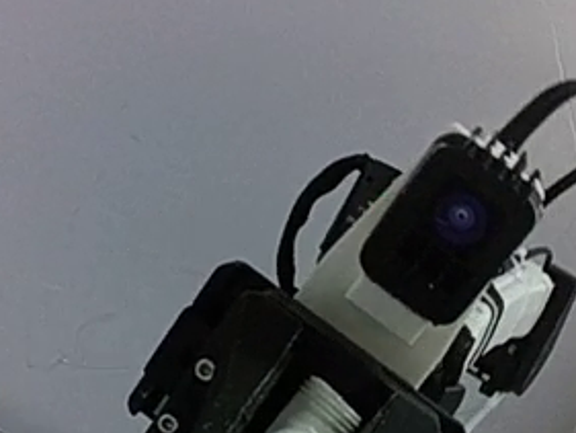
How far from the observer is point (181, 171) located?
0.736 metres

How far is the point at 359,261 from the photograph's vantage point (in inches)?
7.80

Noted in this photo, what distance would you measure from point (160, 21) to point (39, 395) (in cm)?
45.0

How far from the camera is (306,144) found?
0.722 m

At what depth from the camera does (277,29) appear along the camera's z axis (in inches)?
27.68

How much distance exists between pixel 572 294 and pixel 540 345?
4.9 cm

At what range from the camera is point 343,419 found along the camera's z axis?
0.593ft

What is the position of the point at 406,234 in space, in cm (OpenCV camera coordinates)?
(3.2, 0.5, 18.9)

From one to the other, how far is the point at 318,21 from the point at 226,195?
206 mm

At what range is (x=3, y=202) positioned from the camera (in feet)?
2.467

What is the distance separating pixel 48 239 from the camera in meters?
0.754

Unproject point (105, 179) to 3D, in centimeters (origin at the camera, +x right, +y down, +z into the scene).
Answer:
(-19.7, -4.2, 74.2)

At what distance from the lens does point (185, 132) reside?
2.392 ft

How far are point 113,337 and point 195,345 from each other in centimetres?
58.8

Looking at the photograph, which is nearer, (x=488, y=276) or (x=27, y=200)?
(x=488, y=276)

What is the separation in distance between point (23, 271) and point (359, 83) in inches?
16.80

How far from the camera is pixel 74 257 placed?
0.755 meters

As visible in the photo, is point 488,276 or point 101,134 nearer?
point 488,276

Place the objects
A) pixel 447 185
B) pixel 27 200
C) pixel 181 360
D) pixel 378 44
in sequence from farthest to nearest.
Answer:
pixel 27 200, pixel 378 44, pixel 181 360, pixel 447 185

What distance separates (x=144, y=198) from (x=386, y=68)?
0.947 ft

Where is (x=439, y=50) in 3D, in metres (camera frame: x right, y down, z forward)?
(0.155, -0.172, 0.696)

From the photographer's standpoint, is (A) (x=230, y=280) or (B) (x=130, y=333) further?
(B) (x=130, y=333)

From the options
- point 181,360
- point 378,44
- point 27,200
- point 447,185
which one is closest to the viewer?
point 447,185
